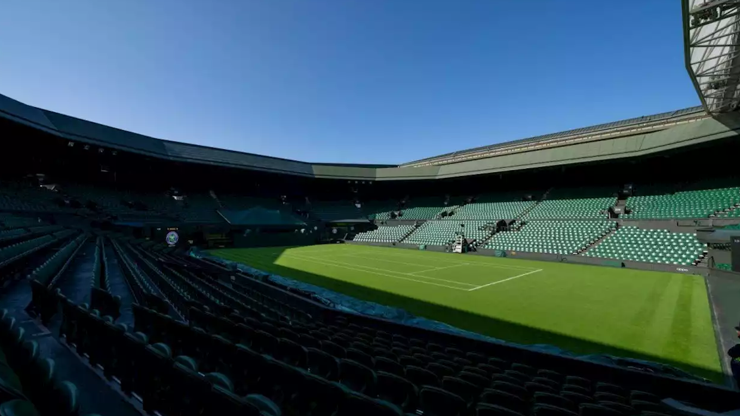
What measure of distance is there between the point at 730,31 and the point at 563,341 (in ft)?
50.6

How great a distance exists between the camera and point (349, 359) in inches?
179

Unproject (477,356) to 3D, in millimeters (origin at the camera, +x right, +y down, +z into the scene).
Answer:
(2139, 2950, 6847)

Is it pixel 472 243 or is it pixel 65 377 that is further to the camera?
pixel 472 243

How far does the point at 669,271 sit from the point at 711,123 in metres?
11.7

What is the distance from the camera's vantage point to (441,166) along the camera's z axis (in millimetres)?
44642

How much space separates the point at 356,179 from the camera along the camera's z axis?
157 ft

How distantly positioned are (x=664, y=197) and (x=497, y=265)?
56.5 feet

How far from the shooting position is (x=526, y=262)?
84.3ft

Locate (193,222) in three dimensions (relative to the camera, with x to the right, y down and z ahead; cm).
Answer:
(-1839, 148, 3629)

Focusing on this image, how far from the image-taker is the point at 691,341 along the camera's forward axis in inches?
355

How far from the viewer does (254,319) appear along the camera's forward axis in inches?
274

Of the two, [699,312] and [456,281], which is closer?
[699,312]

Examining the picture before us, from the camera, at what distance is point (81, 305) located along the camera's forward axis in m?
4.94

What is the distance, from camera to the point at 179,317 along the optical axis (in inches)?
291

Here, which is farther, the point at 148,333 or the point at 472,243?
the point at 472,243

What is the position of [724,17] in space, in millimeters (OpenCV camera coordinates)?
(11762, -6317, 11283)

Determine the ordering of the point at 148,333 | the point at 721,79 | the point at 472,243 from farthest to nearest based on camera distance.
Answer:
the point at 472,243, the point at 721,79, the point at 148,333

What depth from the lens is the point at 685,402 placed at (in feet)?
16.2

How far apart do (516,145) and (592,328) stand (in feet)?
145

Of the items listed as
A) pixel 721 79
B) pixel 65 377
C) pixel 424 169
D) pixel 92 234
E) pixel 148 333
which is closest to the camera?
pixel 65 377

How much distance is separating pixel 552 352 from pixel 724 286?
14.2m

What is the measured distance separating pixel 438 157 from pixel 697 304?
49707mm
